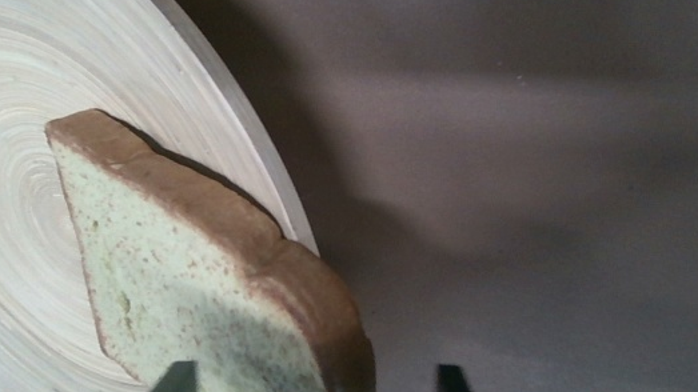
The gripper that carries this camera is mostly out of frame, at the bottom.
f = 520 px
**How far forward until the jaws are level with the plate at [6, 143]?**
Roughly 8 cm.

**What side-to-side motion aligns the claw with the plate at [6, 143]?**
Best guess: 14 cm to the left.

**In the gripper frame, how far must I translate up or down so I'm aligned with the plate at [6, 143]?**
You'd move 8 cm up.

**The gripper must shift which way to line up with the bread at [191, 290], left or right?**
Hmm, left.

